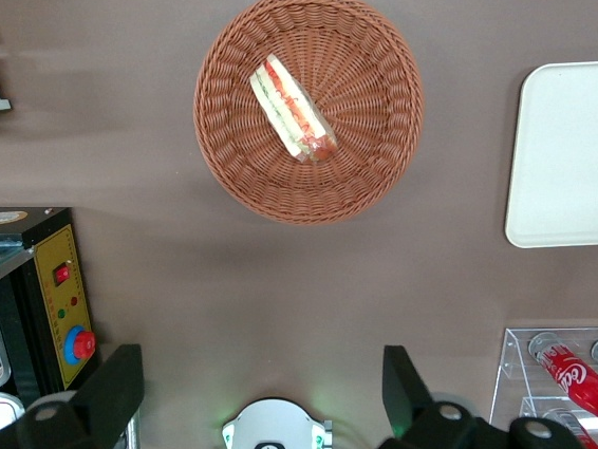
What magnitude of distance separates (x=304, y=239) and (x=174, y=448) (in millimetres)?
501

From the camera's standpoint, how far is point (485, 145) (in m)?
0.587

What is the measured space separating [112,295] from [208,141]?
32.7 cm

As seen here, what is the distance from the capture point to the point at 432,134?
0.583m

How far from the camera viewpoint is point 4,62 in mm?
557

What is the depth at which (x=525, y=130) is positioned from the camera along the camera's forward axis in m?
0.577

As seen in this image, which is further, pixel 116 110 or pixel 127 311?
pixel 127 311

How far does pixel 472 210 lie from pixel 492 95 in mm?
167

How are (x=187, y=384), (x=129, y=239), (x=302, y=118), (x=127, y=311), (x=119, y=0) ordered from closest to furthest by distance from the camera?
(x=302, y=118)
(x=119, y=0)
(x=129, y=239)
(x=127, y=311)
(x=187, y=384)

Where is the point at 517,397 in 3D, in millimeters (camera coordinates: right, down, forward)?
(390, 310, 734)

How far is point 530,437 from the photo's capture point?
0.094 meters

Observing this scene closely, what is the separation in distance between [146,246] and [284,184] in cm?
24.5

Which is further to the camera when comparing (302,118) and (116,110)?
(116,110)

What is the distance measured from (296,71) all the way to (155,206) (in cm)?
29.0

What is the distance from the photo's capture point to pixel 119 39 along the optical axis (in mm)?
545

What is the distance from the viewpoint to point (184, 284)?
2.192 ft

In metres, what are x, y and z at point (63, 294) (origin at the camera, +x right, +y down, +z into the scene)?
(-0.348, 0.103, 0.601)

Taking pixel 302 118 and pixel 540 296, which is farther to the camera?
pixel 540 296

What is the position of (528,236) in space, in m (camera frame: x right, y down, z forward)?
(0.353, 0.018, 0.630)

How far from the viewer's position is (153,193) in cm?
61.7

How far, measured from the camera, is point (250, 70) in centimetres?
54.4

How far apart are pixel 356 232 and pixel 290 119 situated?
0.232 metres

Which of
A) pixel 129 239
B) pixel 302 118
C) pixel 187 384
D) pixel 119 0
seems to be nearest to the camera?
pixel 302 118
